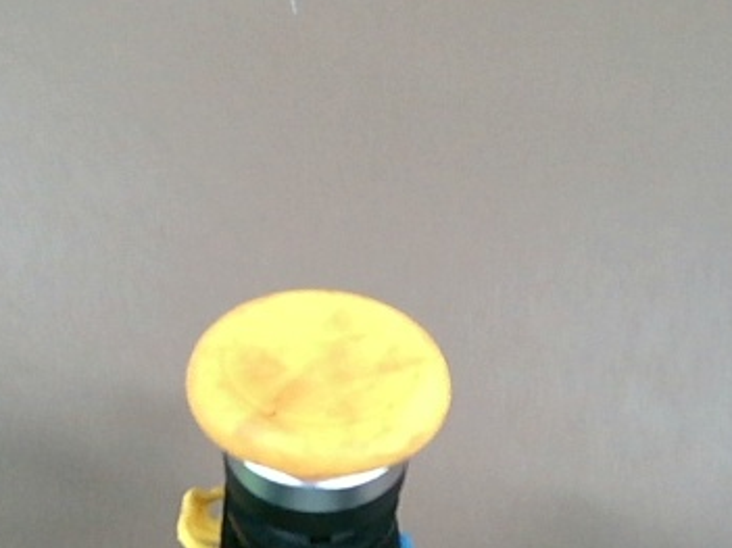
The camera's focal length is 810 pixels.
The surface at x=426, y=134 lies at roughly 33.0cm from the camera.
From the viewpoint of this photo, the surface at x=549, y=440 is 31.0cm away.
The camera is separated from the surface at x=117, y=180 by 32.5cm.
